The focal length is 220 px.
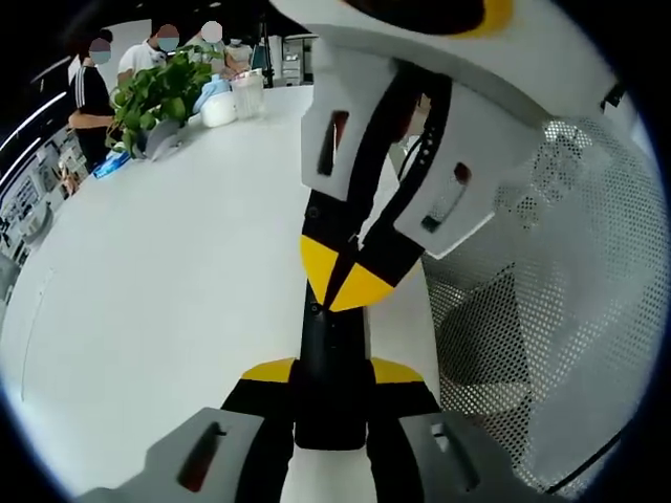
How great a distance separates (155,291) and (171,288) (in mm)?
19

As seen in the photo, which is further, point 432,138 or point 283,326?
point 283,326

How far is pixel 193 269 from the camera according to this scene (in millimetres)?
166

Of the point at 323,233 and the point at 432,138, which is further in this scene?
the point at 323,233

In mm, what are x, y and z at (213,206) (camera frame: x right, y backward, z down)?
(-138, -223, -60)

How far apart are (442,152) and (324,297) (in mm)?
86

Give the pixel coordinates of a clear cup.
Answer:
(247, 94)

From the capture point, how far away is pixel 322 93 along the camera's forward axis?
0.061 metres

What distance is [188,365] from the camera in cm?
11.5

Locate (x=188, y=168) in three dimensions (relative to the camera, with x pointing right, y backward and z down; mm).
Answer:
(-254, -301, -159)

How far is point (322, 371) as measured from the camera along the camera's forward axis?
10.3 centimetres

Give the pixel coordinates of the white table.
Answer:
[157, 272]

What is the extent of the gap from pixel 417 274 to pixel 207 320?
167 millimetres

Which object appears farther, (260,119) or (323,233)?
(260,119)

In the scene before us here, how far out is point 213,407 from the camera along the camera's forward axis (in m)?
0.100

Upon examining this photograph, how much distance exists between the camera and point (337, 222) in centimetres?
8.9

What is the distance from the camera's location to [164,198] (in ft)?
0.795

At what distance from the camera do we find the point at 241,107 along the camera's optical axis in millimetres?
440

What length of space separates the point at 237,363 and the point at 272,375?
0.049 m

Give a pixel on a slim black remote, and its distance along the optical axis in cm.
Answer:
(331,341), 11.6 cm

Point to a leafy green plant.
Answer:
(157, 94)
